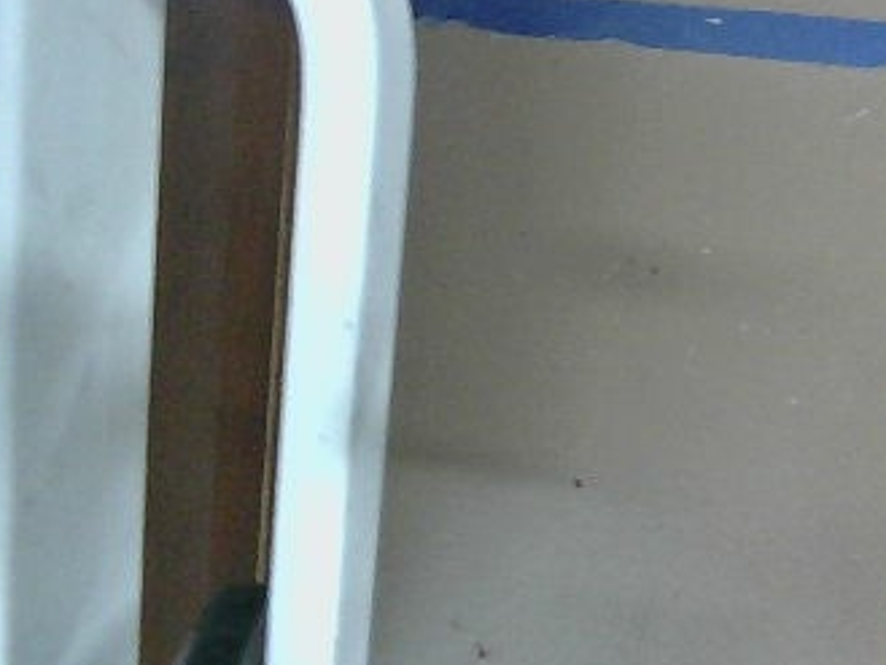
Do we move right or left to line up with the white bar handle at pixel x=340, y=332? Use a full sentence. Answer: The white bar handle at pixel x=340, y=332 lies to the gripper's left.
